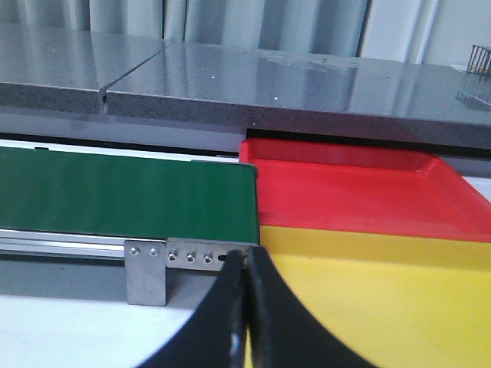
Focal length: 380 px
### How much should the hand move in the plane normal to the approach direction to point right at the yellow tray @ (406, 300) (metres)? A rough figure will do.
0.15 to the right, 0.17 down

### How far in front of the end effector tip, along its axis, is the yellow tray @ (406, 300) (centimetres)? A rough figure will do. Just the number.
20

